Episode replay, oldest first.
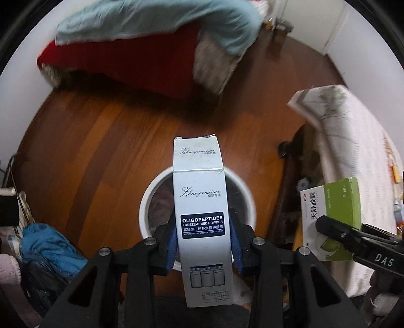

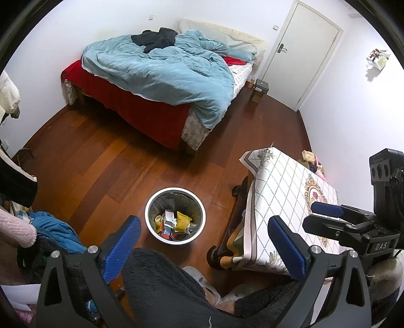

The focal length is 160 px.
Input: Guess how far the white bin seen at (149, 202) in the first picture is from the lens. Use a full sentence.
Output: The distance between the lens and the white bin seen at (149, 202) in the first picture is 319 mm.
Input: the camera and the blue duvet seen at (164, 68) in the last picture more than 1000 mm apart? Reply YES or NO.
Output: NO
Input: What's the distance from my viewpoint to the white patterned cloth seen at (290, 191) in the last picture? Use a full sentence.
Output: From where the picture was taken, the white patterned cloth seen at (290, 191) in the last picture is about 597 mm away.
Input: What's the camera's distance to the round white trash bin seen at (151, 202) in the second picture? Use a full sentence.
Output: In camera coordinates, the round white trash bin seen at (151, 202) in the second picture has a depth of 592 mm.
